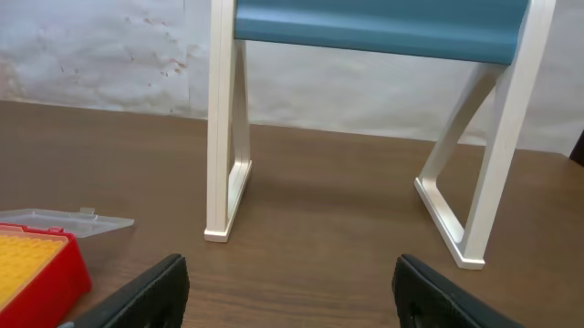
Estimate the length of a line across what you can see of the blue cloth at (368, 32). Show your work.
Real size ≈ 25.3 cm
Opposite edges: (234, 32), (517, 32)
Size in pixels = 517 − 234 = 283 px
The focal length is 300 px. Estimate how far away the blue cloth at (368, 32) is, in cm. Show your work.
Distance = focal length × real size / size in pixels = 300 × 25.3 / 283 = 26.8 cm
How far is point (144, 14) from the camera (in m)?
0.539
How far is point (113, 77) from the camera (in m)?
0.595
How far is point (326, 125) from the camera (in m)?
0.618
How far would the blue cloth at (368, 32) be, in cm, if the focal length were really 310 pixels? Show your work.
Distance = focal length × real size / size in pixels = 310 × 25.3 / 283 = 27.7 cm
